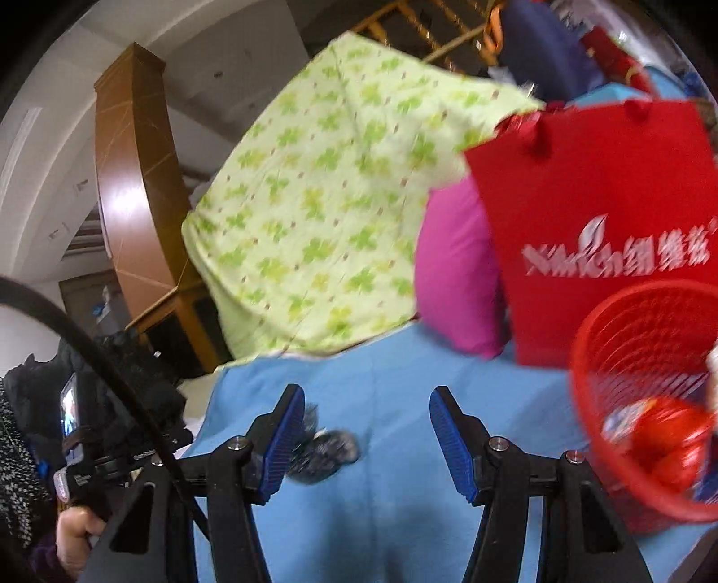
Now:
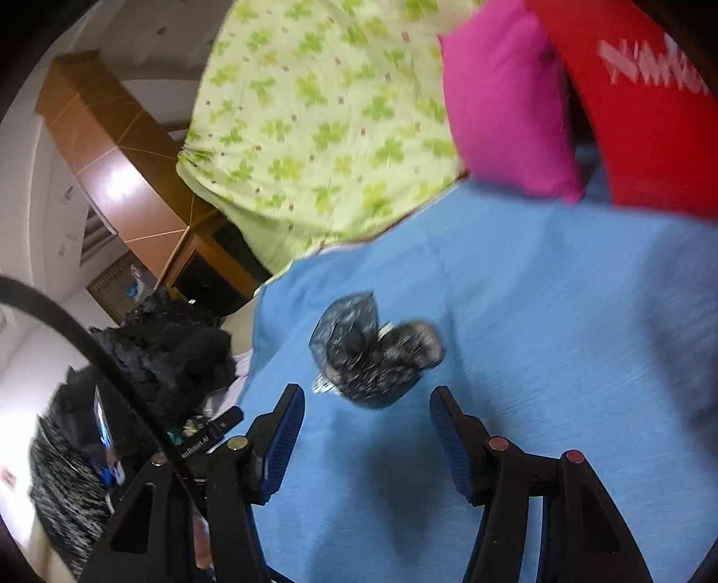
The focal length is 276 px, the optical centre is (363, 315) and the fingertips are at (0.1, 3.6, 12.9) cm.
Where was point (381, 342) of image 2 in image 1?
[316, 440]
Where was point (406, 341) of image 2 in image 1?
[333, 443]
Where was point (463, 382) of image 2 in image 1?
[367, 479]
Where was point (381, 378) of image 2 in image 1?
[311, 463]
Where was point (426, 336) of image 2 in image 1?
[348, 442]
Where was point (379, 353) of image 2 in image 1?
[313, 446]
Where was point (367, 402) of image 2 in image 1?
[298, 477]
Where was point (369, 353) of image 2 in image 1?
[306, 445]
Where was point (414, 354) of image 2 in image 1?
[337, 452]
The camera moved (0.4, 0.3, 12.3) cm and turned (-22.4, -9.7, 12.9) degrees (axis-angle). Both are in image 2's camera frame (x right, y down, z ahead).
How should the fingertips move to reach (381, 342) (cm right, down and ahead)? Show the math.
Match in image 1: (316, 440)
Lens distortion: too large to triangulate
Estimated depth ≈ 25.9 cm
Right of the camera = (x − centre x) × depth ÷ focal length = (381 − 363) × 25.9 ÷ 276 = 1.7 cm
Down from the camera = (y − centre y) × depth ÷ focal length = (342 − 315) × 25.9 ÷ 276 = 2.5 cm
Offset = (right, down, depth) − fingertips = (1.7, 2.5, 25.9) − (0.1, 3.6, 12.9) = (1.6, -1.1, 13.0) cm
Between the fingers? no
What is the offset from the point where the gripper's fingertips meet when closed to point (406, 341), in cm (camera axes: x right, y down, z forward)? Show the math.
Match in image 1: (333, 443)
Lens distortion: too large to triangulate
Estimated depth ≈ 25.6 cm
Right of the camera = (x − centre x) × depth ÷ focal length = (406 − 363) × 25.6 ÷ 276 = 4.0 cm
Down from the camera = (y − centre y) × depth ÷ focal length = (341 − 315) × 25.6 ÷ 276 = 2.4 cm
Offset = (right, down, depth) − fingertips = (4.0, 2.4, 25.6) − (0.1, 3.6, 12.9) = (3.9, -1.2, 12.7) cm
Between the fingers? no
